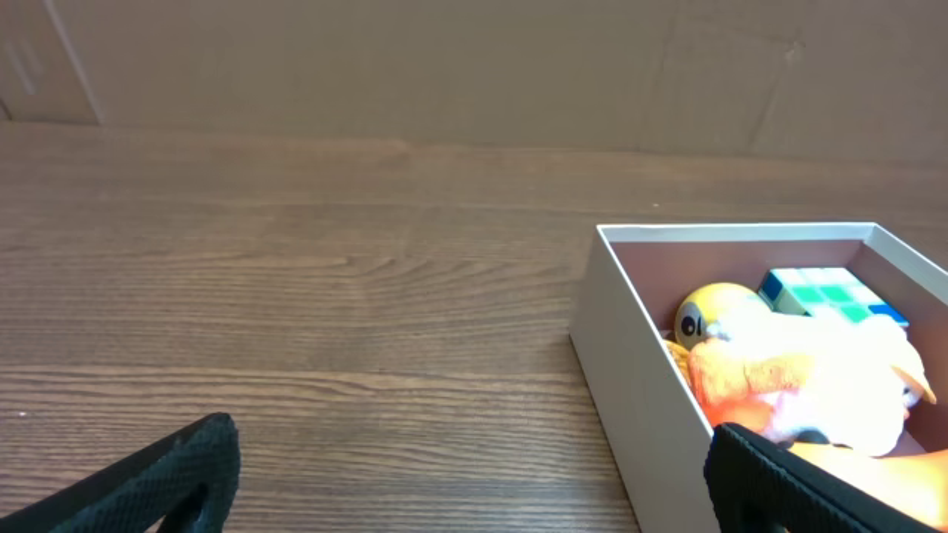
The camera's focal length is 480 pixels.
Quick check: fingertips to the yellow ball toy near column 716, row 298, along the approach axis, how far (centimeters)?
around 18.9cm

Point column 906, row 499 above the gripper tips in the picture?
no

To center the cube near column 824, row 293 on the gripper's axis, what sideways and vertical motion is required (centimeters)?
22.3cm to the right, 7.6cm down

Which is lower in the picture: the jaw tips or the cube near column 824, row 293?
the jaw tips

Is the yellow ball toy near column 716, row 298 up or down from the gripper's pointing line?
down

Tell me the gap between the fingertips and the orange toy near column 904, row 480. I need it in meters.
around 0.223m

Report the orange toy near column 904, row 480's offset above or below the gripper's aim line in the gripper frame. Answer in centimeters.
10.0cm down

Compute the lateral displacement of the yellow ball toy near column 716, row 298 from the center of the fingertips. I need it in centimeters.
15.0cm to the right

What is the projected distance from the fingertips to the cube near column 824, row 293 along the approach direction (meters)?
around 0.196m

